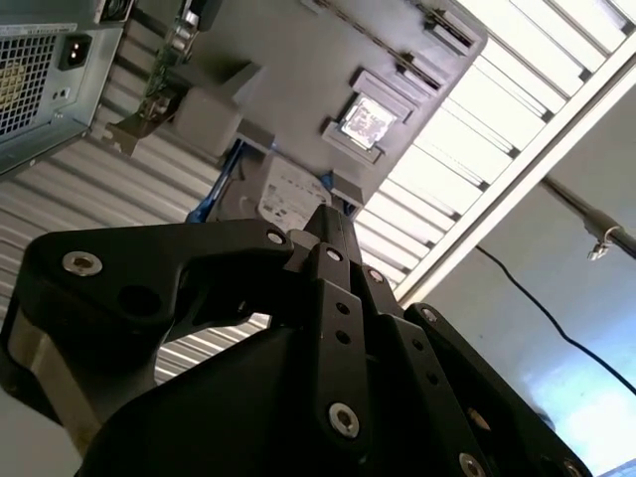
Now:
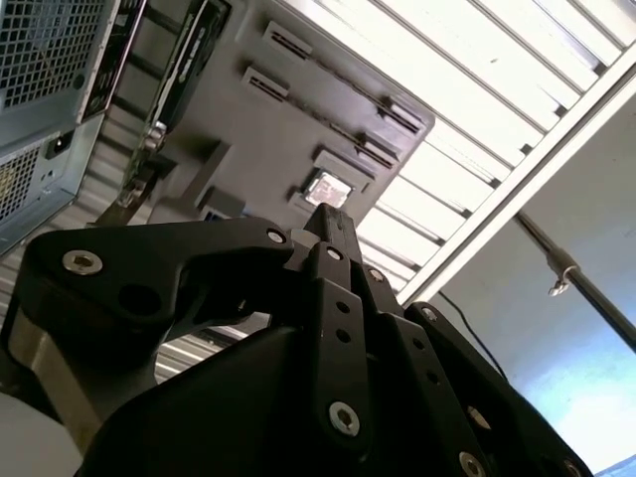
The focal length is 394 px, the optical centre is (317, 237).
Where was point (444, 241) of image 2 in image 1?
[488, 185]
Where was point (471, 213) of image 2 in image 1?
[519, 152]
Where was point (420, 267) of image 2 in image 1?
[460, 216]
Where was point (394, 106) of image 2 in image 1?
[446, 15]
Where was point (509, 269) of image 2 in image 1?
[523, 257]
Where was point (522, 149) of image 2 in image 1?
[580, 76]
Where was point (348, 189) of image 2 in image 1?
[389, 118]
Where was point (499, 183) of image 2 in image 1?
[552, 116]
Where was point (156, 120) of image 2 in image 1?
[187, 11]
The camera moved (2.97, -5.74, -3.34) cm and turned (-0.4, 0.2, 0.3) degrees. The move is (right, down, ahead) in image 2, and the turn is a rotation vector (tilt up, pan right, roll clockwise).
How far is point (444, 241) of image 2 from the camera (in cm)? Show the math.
In image 1: (488, 185)
Lens distortion: small
With the camera's turn undone = (488, 185) rotated by (0.4, -0.2, -0.3) degrees = (486, 181)
Disparity in y = 181 - 241 = -60 px
Pixels from centre = 181 - 237 = -56 px
Depth = (focal length × move down - pixels from centre × move ahead) / disparity = (394 × (-5.74) - (-56) × (-3.34)) / (-60) = (-2261.56 - 187.04) / (-60) = -2448.6 / (-60) = 40.8 cm
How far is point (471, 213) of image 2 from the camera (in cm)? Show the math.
In image 1: (519, 152)
Lens distortion: small
With the camera's turn undone = (519, 152) rotated by (0.4, -0.2, -0.3) degrees = (517, 148)
Disparity in y = 148 - 213 = -65 px
Pixels from centre = 148 - 237 = -89 px
Depth = (focal length × move down - pixels from centre × move ahead) / disparity = (394 × (-5.74) - (-89) × (-3.34)) / (-65) = (-2261.56 - 297.26) / (-65) = -2558.82 / (-65) = 39.4 cm
